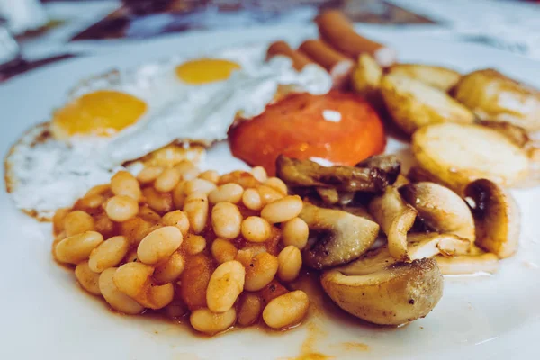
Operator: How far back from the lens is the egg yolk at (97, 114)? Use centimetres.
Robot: Estimated at 20.9 centimetres.
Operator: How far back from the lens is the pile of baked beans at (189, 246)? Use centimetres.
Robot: Estimated at 14.6 centimetres.
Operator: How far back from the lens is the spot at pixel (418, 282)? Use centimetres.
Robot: Estimated at 12.6 centimetres.
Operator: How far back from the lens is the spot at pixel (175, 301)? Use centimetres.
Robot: Estimated at 14.4 centimetres.
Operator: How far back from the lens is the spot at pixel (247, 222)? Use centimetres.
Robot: Estimated at 14.7 centimetres.
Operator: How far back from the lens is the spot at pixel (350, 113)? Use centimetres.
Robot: Estimated at 21.5 centimetres.
